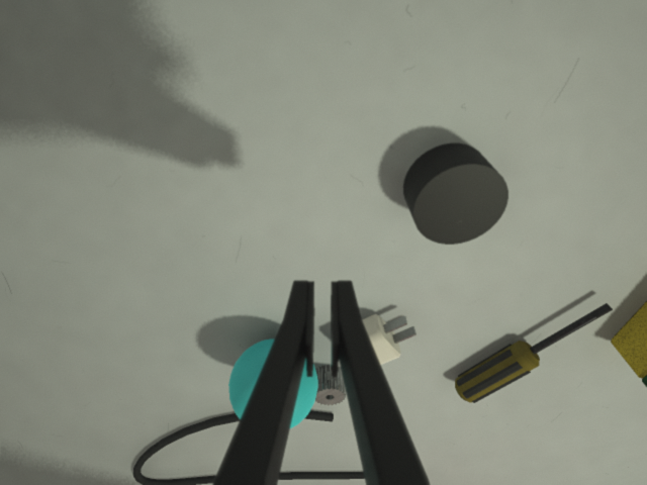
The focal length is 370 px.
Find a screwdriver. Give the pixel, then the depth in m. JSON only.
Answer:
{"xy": [513, 362], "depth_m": 0.252}

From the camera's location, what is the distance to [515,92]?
0.158 meters

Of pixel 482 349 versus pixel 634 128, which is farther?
pixel 482 349

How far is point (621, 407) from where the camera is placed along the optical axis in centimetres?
32.7

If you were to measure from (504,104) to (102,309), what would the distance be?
0.827 ft

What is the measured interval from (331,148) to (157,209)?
0.095 metres

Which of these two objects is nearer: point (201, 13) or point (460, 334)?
point (201, 13)

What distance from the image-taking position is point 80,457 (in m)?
0.351

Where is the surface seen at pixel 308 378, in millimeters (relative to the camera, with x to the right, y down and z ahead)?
(-9, 83, 223)

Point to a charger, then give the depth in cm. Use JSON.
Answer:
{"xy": [386, 338], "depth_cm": 22.9}

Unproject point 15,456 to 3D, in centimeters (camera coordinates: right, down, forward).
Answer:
(-29.1, 20.2, 34.6)

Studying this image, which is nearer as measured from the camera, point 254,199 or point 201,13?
point 201,13

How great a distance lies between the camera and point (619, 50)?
0.149 m

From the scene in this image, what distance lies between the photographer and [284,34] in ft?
0.465

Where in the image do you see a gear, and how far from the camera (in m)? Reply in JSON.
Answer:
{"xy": [330, 386], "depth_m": 0.259}

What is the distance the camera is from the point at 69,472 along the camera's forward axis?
37.1 centimetres

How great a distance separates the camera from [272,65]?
14.8 cm

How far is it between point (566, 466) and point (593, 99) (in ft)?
1.373

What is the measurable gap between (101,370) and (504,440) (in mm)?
366

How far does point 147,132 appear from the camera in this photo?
0.536ft

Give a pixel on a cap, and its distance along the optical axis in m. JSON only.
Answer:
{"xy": [454, 194], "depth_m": 0.161}
